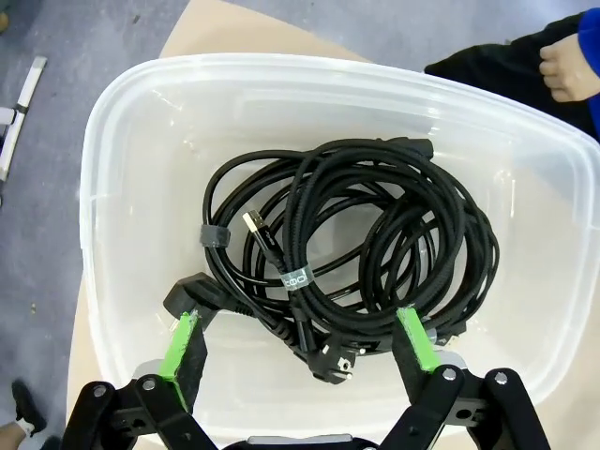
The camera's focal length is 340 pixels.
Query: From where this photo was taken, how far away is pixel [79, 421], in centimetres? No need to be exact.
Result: 7
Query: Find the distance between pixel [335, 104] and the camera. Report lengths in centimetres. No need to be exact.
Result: 18
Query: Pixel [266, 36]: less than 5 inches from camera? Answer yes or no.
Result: No
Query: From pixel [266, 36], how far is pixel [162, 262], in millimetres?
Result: 195
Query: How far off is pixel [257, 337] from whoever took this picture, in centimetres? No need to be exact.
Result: 28
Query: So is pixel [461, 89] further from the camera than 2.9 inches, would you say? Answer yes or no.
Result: Yes
